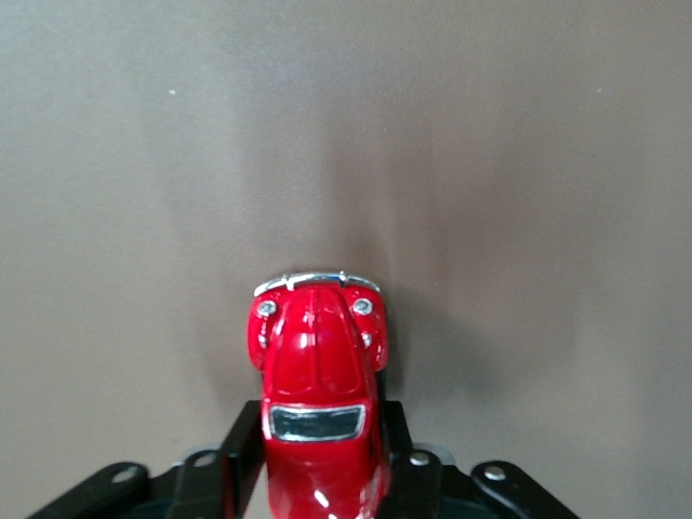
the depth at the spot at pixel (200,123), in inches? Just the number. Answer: 5.5
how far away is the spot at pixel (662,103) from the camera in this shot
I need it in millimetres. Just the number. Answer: 135
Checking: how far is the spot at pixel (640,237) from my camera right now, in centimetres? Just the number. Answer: 14.8
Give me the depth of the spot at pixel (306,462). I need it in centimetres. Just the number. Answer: 12.2
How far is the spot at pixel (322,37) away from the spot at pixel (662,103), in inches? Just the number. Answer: 4.4
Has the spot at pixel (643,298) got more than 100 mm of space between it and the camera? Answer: Yes
